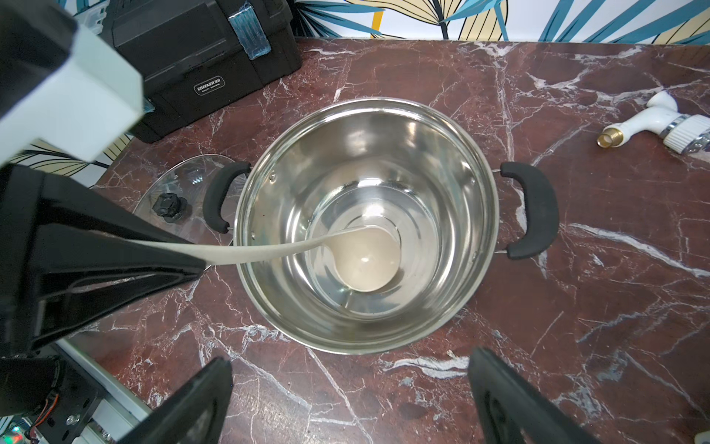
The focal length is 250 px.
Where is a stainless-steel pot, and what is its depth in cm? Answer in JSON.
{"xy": [381, 162], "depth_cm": 34.0}
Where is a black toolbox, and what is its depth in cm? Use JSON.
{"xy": [176, 39], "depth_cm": 43.1}
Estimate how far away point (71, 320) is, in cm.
12.8
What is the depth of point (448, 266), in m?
0.265
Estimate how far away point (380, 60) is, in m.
0.507
